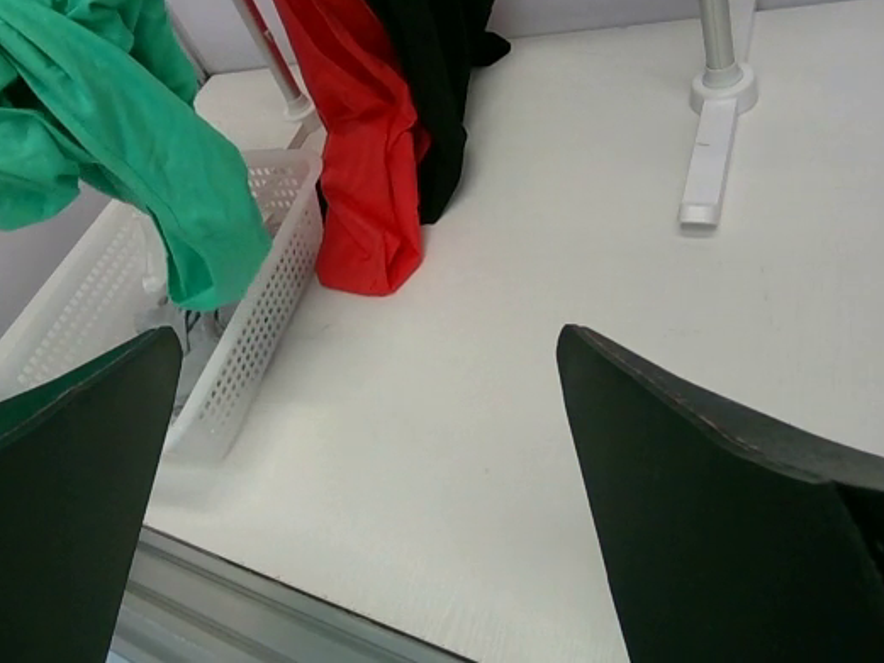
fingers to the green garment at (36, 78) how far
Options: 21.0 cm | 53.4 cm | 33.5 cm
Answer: 33.5 cm
